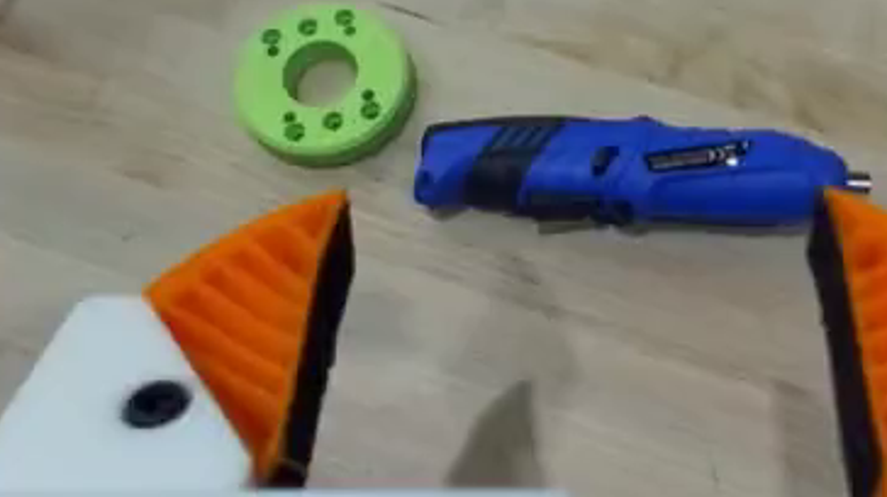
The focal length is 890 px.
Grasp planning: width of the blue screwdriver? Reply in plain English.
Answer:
The blue screwdriver is roughly 51 mm across.
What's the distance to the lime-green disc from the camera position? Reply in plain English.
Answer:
From the viewpoint of this photo, the lime-green disc is 471 mm away.
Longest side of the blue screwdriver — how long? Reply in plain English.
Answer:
Lengthwise, the blue screwdriver comes in at around 216 mm.
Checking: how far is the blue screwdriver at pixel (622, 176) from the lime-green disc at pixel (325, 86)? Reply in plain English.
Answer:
The distance from the blue screwdriver to the lime-green disc is 171 mm.
